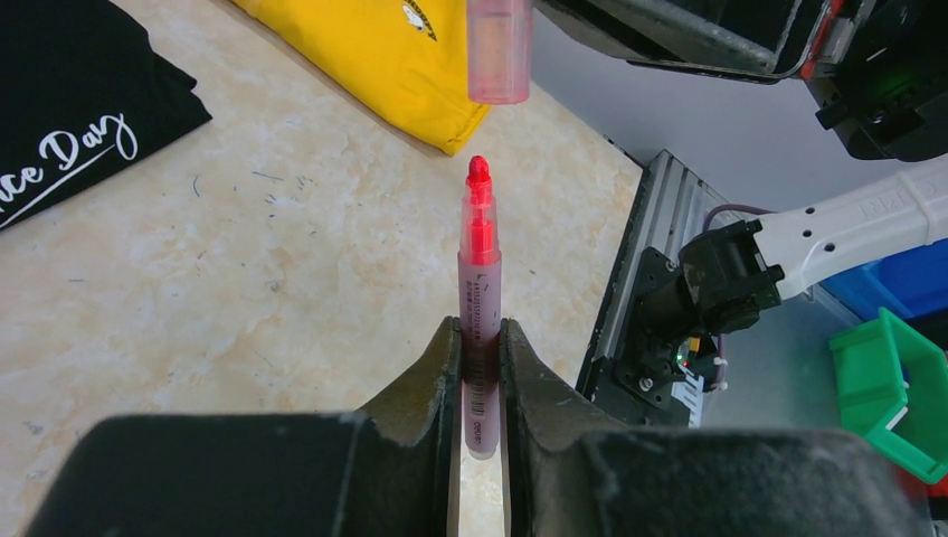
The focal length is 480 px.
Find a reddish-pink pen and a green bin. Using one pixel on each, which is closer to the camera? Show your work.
Reddish-pink pen: pixel (479, 254), depth: about 11.6 cm
Green bin: pixel (880, 347), depth: about 62.0 cm
Comparison: 11.6 < 62.0
Closer: reddish-pink pen
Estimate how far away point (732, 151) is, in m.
0.686
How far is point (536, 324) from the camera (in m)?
0.467
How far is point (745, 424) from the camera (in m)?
0.537
